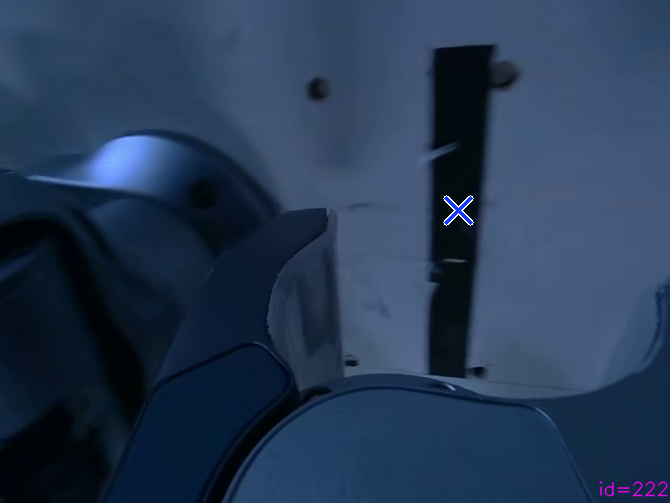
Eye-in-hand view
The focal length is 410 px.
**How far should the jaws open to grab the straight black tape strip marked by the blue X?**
1.9 centimeters

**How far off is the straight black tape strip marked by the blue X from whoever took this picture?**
16.4 centimeters

